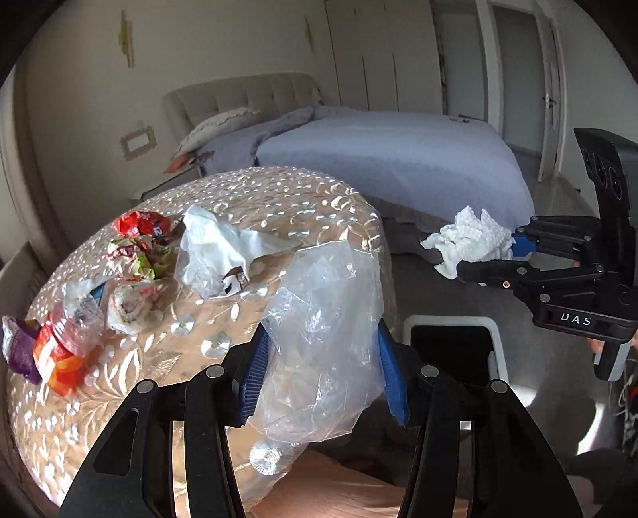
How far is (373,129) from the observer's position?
3.508ft

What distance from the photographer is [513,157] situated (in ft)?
2.471

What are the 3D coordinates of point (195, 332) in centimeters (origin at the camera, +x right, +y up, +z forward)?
(-10.3, -5.5, 17.9)

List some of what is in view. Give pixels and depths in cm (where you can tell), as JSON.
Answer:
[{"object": "clear plastic bag", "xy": [319, 339]}, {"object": "round embroidered table", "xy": [279, 191], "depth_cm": 39.3}, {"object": "white plastic bag", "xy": [211, 247], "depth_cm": 20.2}]

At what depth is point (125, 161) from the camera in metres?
1.201

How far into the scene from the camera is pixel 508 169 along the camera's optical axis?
1.972 ft

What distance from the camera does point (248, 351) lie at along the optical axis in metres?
0.085

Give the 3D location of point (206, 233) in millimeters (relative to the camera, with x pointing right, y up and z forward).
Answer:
(-104, 30, 205)

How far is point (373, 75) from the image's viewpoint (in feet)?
8.327

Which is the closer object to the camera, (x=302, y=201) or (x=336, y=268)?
(x=336, y=268)

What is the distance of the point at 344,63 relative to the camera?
2.607m

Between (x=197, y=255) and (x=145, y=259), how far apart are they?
0.081m

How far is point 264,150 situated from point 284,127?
450 millimetres

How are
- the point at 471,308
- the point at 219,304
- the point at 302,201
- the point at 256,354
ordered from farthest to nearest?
the point at 471,308 > the point at 302,201 > the point at 219,304 > the point at 256,354

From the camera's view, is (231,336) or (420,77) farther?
(420,77)

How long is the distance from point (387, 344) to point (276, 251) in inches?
6.13

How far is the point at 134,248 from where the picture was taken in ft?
0.699

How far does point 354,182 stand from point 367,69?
2.900m
